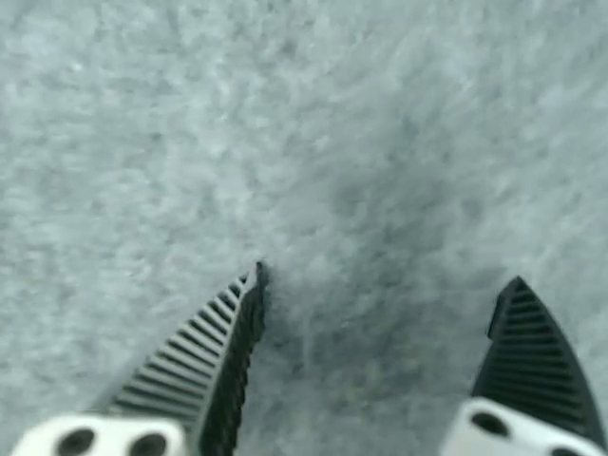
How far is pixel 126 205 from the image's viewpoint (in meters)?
0.12

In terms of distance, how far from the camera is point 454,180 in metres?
0.13

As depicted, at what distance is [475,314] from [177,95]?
0.12 m

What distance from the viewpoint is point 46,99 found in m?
0.11

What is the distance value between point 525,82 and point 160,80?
0.341 feet

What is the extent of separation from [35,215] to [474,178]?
12.7cm

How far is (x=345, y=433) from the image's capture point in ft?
0.49

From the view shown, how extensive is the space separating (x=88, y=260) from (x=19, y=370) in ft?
0.13

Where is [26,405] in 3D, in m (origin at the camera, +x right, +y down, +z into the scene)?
(-0.081, 0.055, 0.130)

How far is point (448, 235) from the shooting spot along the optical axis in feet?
0.45

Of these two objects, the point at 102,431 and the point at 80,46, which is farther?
the point at 80,46

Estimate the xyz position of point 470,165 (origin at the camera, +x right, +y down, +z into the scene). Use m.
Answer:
(0.053, -0.018, 0.132)

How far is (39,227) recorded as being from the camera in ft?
0.39

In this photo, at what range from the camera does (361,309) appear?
0.457 ft

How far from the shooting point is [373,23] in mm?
118

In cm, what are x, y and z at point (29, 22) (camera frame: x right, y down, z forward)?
(-6.6, -5.0, 10.7)

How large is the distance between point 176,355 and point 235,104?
0.218ft

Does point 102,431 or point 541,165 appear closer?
point 102,431

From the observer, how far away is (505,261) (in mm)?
141

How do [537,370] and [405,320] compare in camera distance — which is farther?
[405,320]

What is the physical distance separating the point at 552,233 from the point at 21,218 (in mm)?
159
